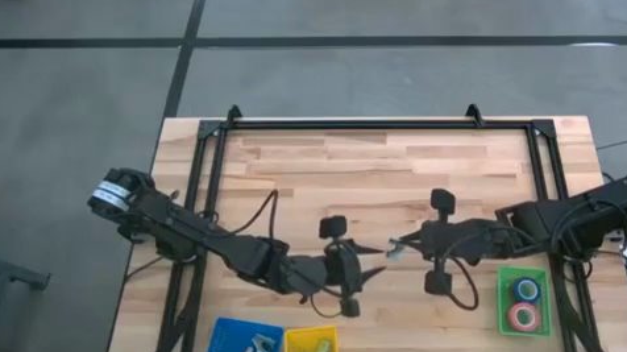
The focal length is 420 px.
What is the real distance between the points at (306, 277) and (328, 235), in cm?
15.0
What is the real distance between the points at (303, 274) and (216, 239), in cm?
16.1
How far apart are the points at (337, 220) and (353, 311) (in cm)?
16.2
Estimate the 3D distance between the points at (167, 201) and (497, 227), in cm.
51.0
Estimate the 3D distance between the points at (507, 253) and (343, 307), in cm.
30.2
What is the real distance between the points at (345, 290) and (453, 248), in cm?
21.2
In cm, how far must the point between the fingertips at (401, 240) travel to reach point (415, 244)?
4.2
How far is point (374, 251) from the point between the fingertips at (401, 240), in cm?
5.8
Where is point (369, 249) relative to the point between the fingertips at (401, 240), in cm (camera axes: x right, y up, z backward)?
-6.2, -1.4, 2.6
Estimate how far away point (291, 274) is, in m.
0.65
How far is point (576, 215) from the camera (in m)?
0.66
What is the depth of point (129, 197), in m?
0.69
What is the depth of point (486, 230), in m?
0.63
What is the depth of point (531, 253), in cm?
65.5
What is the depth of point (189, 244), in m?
0.92
